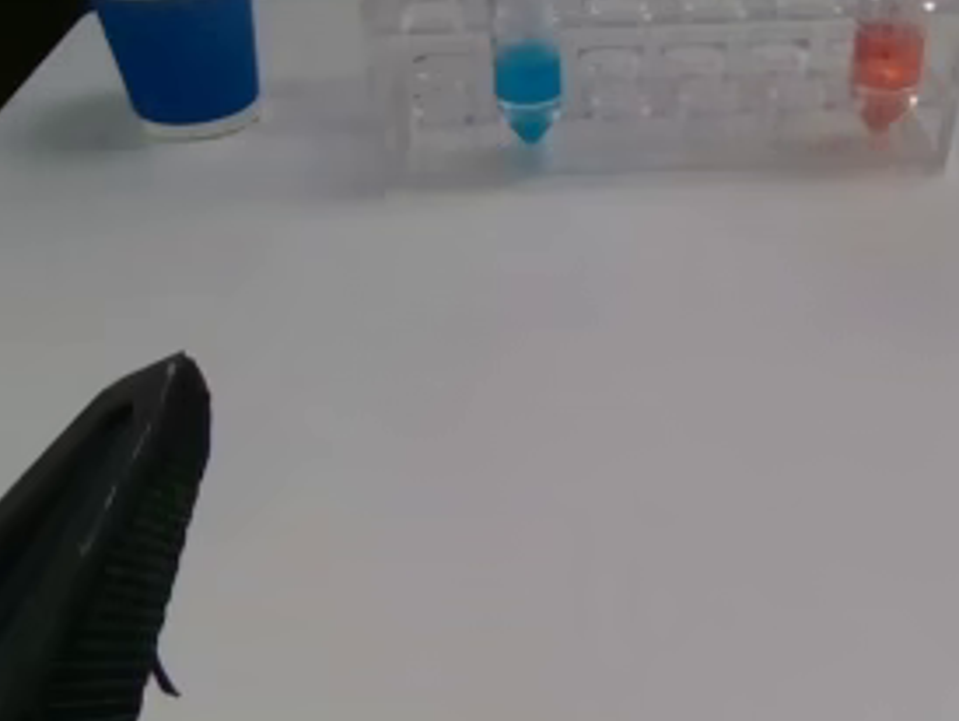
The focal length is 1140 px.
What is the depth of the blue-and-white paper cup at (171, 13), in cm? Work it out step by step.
Actual span ~ 6.3 cm
Edges: (98, 18), (248, 8)
Apparent span = sqrt((248 - 98)**2 + (18 - 8)**2) = 150 px
Depth = focal length * actual span / apparent span = 1140 * 6.3 / 150 = 47.9 cm
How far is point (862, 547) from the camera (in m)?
0.311
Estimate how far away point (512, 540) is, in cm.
31.9
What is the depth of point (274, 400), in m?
0.370
